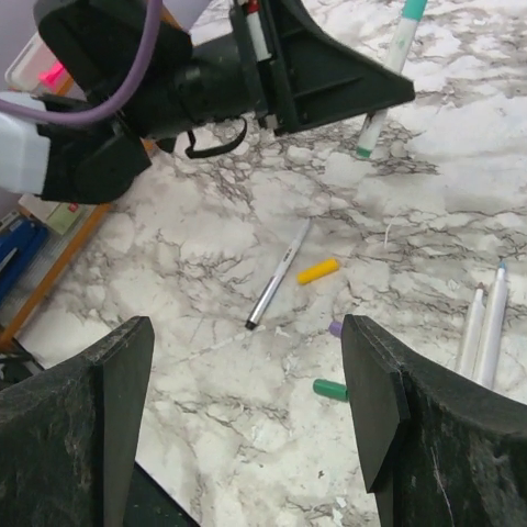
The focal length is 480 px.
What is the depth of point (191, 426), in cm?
44.4
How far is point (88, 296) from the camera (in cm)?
60.9
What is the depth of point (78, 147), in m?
0.338
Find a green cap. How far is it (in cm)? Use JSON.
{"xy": [329, 389], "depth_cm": 38.8}
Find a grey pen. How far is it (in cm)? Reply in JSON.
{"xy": [279, 275], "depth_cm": 46.8}
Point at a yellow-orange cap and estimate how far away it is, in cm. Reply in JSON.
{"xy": [317, 270], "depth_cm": 44.8}
